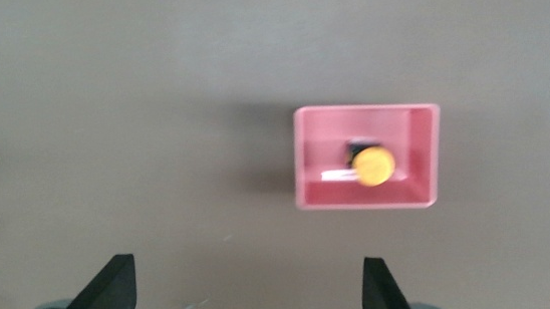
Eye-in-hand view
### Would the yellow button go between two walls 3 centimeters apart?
No.

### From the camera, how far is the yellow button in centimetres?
39.7

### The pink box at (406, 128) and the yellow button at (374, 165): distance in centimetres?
9.9

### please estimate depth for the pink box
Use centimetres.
46.9

